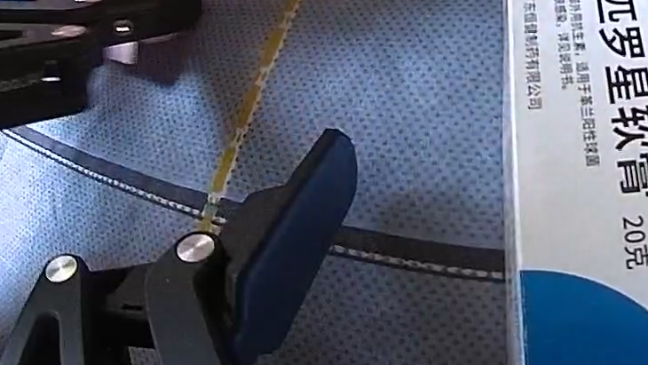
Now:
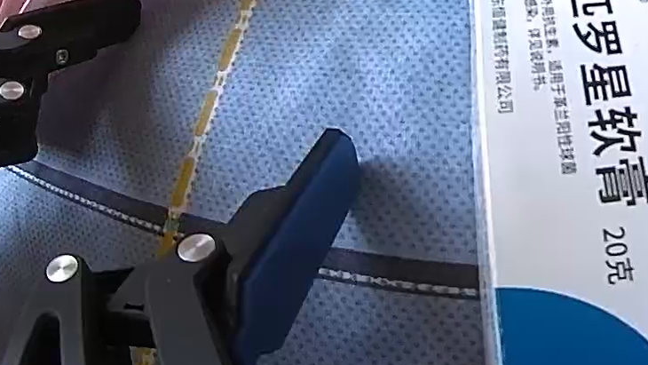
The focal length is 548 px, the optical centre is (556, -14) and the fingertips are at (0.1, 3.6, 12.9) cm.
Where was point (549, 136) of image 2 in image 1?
[574, 131]
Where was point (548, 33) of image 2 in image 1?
[575, 37]
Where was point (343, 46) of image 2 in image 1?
[383, 45]
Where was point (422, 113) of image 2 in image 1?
[457, 108]
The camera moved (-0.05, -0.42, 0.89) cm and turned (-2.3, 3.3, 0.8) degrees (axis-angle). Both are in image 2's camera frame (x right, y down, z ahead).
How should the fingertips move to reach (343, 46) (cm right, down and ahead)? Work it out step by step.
In image 1: (383, 45)
Lens distortion: small
With the camera's turn undone = (383, 45) rotated by (2.3, -3.3, -0.8) degrees = (349, 26)
Parallax in y = 26 - 46 = -20 px
Pixels from centre = 26 - (-14) = 40 px
Depth = (focal length · move down - pixels from centre · move ahead) / parallax = (548 · (-0.42) - 40 · 0.89) / (-20) = (-230.16 - 35.6) / (-20) = -265.76 / (-20) = 13.3 cm
Right of the camera ≈ -5.5 cm
Down from the camera ≈ 1.5 cm
From the fingertips = (right, down, depth) - fingertips = (-5.5, 1.5, 13.3) - (0.1, 3.6, 12.9) = (-5.6, -2.1, 0.4) cm
Would the fingertips close on that exact spot? no
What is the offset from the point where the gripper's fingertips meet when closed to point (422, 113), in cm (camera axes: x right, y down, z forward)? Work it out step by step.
In image 1: (457, 108)
Lens distortion: small
With the camera's turn undone = (457, 108) rotated by (2.3, -3.3, -0.8) degrees = (427, 88)
Parallax in y = 88 - 113 = -25 px
Pixels from centre = 88 - (-14) = 102 px
Depth = (focal length · move down - pixels from centre · move ahead) / parallax = (548 · (-0.42) - 102 · 0.89) / (-25) = (-230.16 - 90.78) / (-25) = -320.94 / (-25) = 12.8 cm
Right of the camera ≈ -3.2 cm
Down from the camera ≈ 3.1 cm
From the fingertips = (right, down, depth) - fingertips = (-3.2, 3.1, 12.8) - (0.1, 3.6, 12.9) = (-3.3, -0.5, -0.1) cm
Would the fingertips close on that exact spot? maybe
